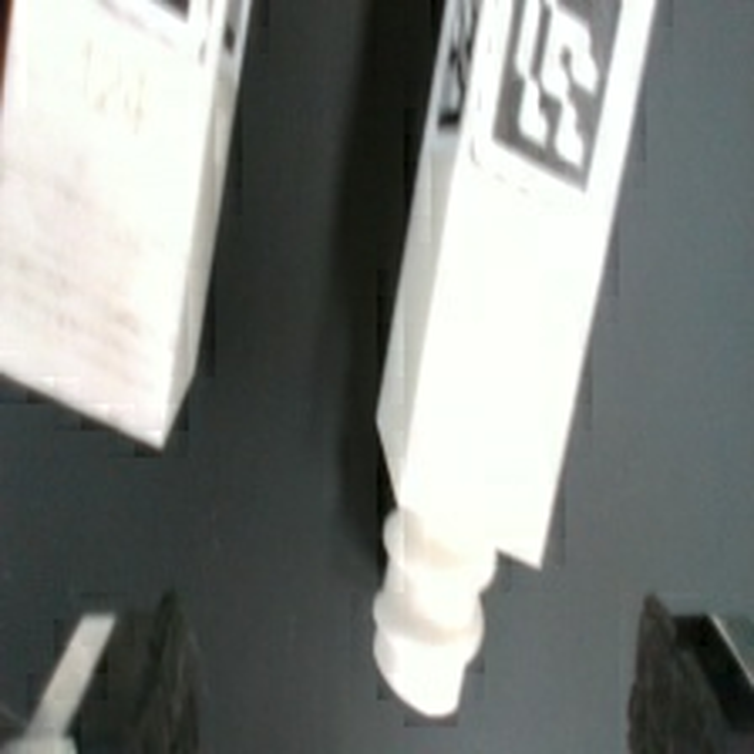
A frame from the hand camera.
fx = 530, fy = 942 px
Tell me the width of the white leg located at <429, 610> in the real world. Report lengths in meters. Approx. 0.023 m
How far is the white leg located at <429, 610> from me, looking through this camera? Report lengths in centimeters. Approx. 11.2 cm
